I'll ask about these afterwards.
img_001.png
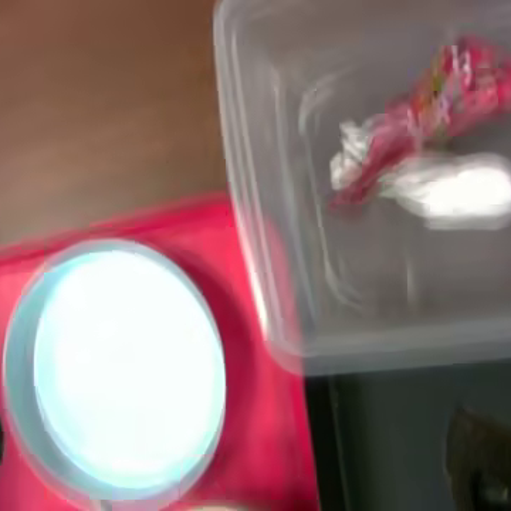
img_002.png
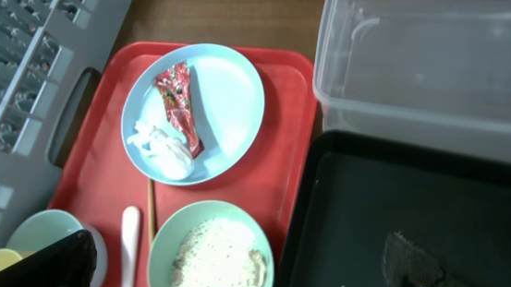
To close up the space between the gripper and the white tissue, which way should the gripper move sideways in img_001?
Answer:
right
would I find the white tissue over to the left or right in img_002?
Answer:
left
